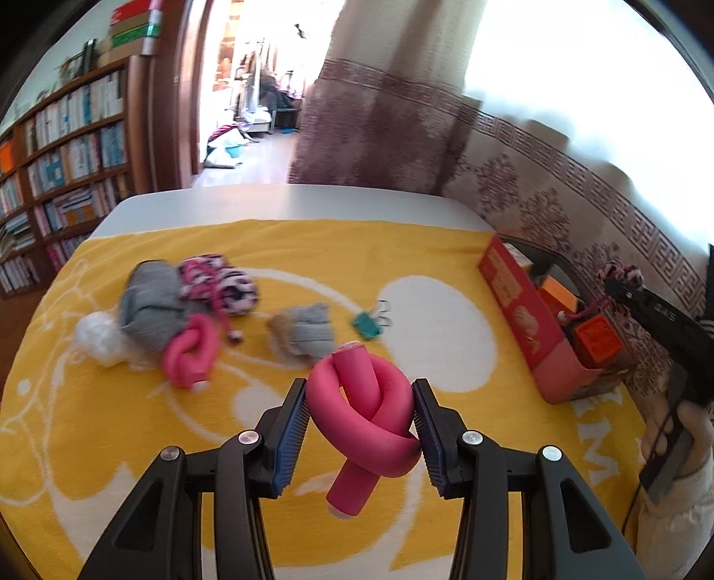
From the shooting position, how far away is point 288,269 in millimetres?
284

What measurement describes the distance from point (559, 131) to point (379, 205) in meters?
0.372

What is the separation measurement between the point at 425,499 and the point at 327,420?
0.113 metres

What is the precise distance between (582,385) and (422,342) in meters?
0.174

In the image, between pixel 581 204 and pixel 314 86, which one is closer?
pixel 581 204

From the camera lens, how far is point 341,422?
9.4cm

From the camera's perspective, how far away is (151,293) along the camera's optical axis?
0.471 feet

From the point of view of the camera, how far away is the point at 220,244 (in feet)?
0.956

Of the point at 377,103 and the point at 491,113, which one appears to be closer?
the point at 491,113

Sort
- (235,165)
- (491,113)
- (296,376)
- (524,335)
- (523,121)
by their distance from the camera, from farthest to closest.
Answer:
(235,165)
(491,113)
(523,121)
(524,335)
(296,376)

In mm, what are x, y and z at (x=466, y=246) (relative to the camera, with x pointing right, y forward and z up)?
(165, 403, 107)

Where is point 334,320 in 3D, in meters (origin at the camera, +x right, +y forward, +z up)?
(-0.024, 0.247, -0.006)

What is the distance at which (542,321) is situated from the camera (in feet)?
0.785

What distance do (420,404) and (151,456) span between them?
175mm

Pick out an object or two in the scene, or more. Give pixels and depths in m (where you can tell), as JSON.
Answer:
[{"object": "teal binder clip", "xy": [368, 324], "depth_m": 0.242}, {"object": "yellow-and-white patterned cloth", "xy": [313, 250], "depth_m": 0.317}, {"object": "white fluffy ball", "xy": [98, 339]}, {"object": "red cardboard box", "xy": [520, 304], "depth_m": 0.276}, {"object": "knotted pink foam roller", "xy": [364, 413]}, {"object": "small grey-and-tan folded cloth", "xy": [306, 333], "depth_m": 0.193}]

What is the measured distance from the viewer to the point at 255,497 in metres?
0.060

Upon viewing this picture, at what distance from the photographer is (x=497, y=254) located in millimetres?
326

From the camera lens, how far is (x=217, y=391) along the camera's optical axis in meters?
0.174
